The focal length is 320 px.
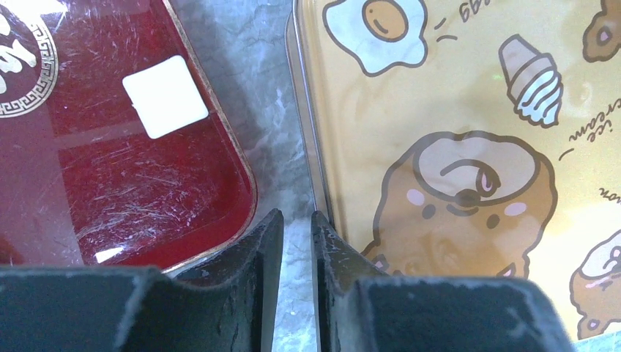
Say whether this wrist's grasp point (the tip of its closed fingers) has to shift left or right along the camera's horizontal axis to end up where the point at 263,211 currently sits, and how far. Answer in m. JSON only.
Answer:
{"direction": "left", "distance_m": 0.019}

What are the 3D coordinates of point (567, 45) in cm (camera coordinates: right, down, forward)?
(9.6, -4.9, 11.6)

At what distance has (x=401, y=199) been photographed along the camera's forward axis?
13.1cm

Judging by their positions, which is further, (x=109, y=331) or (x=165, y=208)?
(x=165, y=208)

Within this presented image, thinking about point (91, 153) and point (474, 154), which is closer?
point (474, 154)

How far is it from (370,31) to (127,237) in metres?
0.15

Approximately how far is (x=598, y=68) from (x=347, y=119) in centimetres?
9.8

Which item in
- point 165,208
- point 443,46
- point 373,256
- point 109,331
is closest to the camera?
point 109,331

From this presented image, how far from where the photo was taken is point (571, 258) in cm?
14.5

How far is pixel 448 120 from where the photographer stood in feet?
0.40

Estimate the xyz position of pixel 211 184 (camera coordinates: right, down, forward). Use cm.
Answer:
(-5.1, 0.3, 16.4)

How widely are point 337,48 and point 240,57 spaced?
2.39 inches

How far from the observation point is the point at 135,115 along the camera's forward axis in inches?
5.89

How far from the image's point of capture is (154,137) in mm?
137

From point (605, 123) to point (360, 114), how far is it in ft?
0.33

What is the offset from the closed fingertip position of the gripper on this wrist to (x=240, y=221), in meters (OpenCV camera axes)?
(-0.029, 0.005, 0.014)

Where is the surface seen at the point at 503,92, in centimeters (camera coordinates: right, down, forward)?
(7.4, -3.2, 11.9)

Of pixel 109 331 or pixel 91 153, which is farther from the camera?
pixel 91 153

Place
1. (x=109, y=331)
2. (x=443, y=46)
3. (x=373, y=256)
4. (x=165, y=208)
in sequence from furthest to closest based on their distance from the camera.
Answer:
(x=165, y=208), (x=373, y=256), (x=443, y=46), (x=109, y=331)

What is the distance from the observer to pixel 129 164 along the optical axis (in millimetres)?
155

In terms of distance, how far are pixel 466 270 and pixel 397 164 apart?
59 millimetres

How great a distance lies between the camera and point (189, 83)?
0.13 m

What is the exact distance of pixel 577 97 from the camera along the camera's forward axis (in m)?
0.12

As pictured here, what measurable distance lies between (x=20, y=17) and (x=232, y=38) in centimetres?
8.7

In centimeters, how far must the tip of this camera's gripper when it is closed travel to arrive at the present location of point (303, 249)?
4.3

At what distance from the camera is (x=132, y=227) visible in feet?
0.54

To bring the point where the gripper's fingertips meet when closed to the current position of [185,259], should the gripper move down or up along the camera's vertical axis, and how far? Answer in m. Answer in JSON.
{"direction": "down", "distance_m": 0.023}
